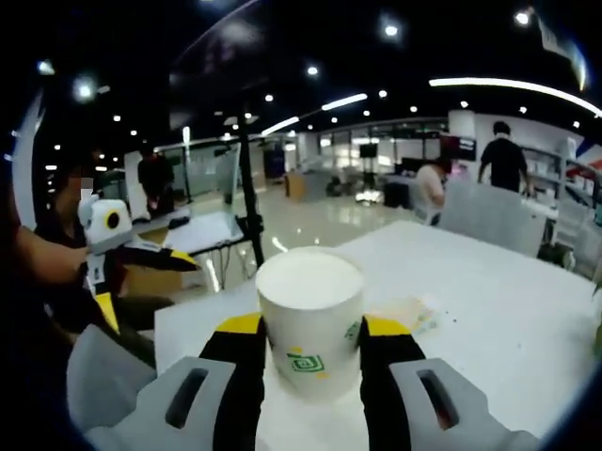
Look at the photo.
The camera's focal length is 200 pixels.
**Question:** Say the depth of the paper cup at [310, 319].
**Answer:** 0.07 m

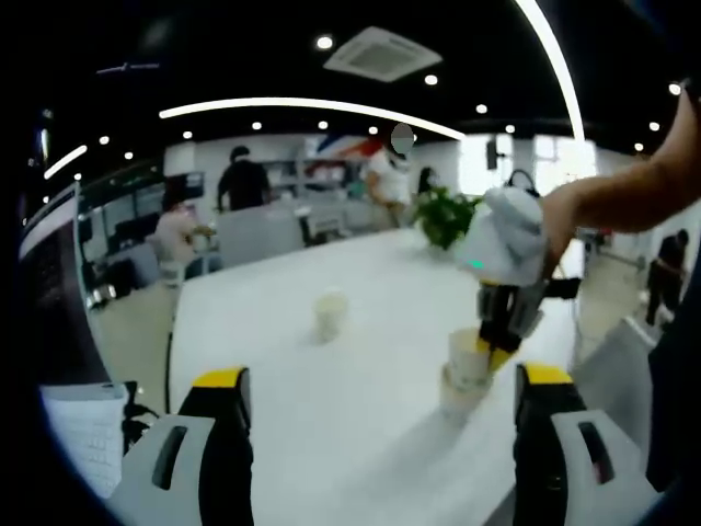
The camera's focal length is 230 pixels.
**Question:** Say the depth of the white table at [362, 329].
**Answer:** 0.53 m

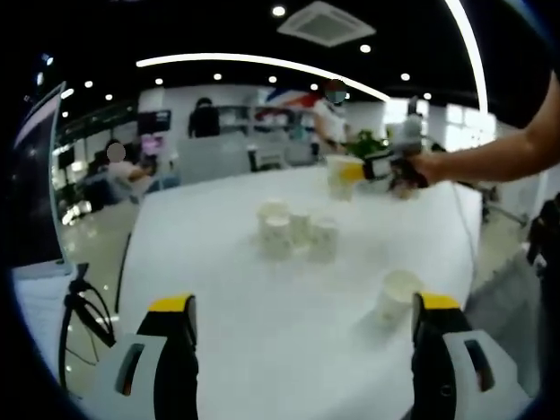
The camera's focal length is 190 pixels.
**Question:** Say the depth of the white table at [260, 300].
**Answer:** 0.31 m

